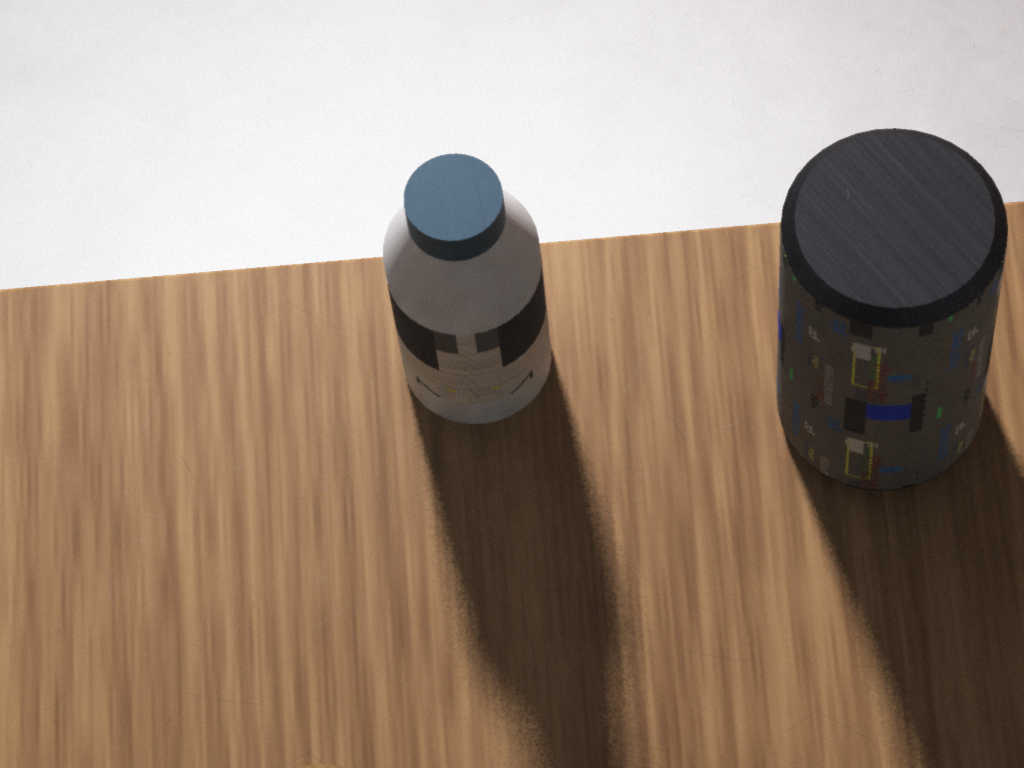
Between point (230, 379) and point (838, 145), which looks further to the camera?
point (230, 379)

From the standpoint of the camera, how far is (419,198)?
1031mm

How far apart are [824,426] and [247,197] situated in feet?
3.895

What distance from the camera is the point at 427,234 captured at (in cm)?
102.5

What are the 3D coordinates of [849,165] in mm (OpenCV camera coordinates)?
(99, -64, 1010)

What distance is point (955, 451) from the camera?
1086mm

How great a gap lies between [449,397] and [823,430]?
0.121 m

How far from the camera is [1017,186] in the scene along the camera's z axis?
2184mm

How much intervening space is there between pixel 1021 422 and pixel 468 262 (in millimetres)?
195

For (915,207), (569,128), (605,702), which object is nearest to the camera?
(915,207)

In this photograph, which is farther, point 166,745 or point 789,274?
point 166,745

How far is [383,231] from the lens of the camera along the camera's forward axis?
2197 mm

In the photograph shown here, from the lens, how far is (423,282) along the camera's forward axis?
1.045 meters

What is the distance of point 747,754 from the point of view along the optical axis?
1060mm

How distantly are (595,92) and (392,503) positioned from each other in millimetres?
1155

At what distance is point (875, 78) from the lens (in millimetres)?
2225

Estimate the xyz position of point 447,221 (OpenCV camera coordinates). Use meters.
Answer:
(-0.019, -0.048, 1.027)
